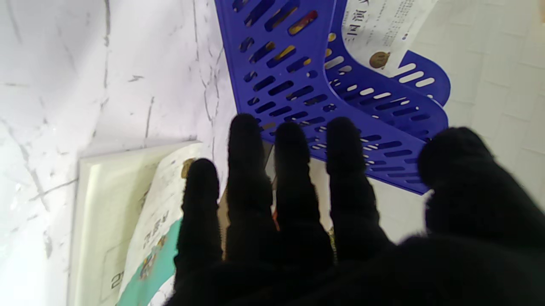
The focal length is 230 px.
<question>How far is the surface at (162,97) to the surface at (405,134)? I need it in cm.</question>
<answer>26.6 cm</answer>
<question>Between the surface at (133,160) and the surface at (72,109), how far is it? I need it in cm.</question>
<answer>8.2 cm</answer>
<question>Distance from the surface at (37,232) to the surface at (266,98)? I need it in cm.</question>
<answer>25.9 cm</answer>
<question>From the camera, how far is the surface at (266,98)? I need it in cm.</question>
<answer>31.6 cm</answer>
<question>Give me the difference in range between the surface at (162,97) and the surface at (72,109), the first being farther. I need it in cm.</question>
<answer>8.8 cm</answer>
